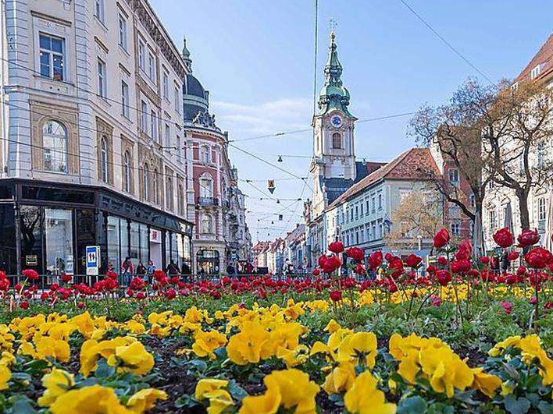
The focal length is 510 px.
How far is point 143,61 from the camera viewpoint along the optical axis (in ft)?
93.4

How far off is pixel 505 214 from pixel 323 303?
117 feet

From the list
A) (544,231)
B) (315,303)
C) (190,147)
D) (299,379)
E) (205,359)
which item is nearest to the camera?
(299,379)

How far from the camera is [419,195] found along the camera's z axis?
40.9m

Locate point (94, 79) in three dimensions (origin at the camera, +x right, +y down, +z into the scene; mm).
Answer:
(-7061, -5099, 21270)

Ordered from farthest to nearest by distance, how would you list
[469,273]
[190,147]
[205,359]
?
[190,147], [469,273], [205,359]

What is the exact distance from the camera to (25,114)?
19265mm

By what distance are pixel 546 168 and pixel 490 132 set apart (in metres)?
3.01

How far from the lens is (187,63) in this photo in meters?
62.9

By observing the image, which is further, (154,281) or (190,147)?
(190,147)

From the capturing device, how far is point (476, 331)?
2.84m

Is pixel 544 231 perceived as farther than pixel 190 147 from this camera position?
No

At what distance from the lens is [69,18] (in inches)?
795

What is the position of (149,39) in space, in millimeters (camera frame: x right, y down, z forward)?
(-7080, -9582, 30014)

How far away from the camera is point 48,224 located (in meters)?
19.6

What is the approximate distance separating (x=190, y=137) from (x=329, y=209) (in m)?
28.4

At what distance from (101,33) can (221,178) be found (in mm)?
29978

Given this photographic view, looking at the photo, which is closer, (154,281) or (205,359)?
(205,359)

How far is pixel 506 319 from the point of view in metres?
3.16

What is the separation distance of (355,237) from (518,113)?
40.1 meters

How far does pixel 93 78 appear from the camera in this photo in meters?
21.1

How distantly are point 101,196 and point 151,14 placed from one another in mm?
13524

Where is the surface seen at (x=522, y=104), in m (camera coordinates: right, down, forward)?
(10.36, -4.30, 20.10)
